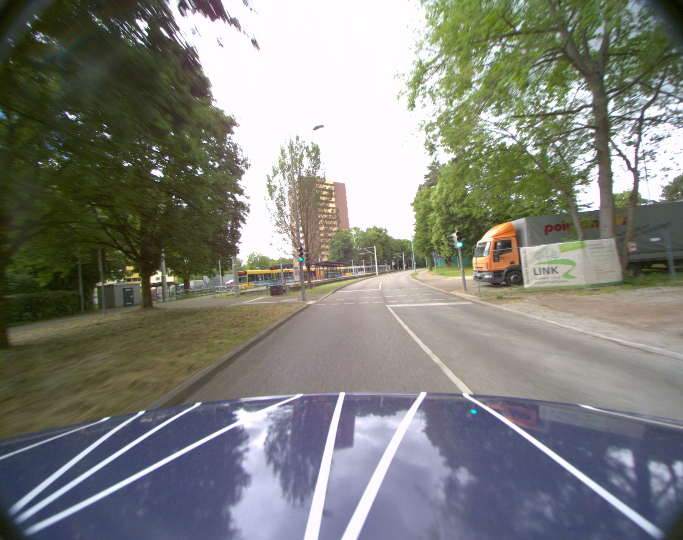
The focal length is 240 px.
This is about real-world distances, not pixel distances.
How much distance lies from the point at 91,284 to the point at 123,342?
1510 centimetres

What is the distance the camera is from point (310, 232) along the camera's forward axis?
73.3 ft

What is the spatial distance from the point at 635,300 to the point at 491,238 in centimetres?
661

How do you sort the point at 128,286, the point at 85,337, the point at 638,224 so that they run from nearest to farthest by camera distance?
the point at 85,337 < the point at 638,224 < the point at 128,286

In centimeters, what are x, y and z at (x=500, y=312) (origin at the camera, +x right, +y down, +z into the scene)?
(515, 129, 785)

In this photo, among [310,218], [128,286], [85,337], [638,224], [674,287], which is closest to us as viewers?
[85,337]

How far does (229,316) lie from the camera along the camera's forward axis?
920 centimetres

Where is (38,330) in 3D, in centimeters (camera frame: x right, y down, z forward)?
(-1258, 238, 992)

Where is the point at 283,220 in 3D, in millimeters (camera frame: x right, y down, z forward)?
(-5335, -4689, 21570)

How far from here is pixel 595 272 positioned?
8.76 m

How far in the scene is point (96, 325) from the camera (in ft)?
29.1

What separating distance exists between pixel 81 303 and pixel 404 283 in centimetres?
2374

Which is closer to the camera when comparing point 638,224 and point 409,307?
point 409,307

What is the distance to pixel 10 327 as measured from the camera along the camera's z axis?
1087 centimetres

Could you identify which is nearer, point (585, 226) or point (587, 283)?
point (587, 283)

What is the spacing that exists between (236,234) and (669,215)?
67.6 feet

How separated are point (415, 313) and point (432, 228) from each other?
2948 cm

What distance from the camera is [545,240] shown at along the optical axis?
11.7 meters

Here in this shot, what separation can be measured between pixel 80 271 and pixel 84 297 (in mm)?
1721

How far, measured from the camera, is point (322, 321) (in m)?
8.17

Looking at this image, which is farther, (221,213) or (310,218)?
(310,218)

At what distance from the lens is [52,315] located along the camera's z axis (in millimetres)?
12889

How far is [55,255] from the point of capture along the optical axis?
9.65 meters
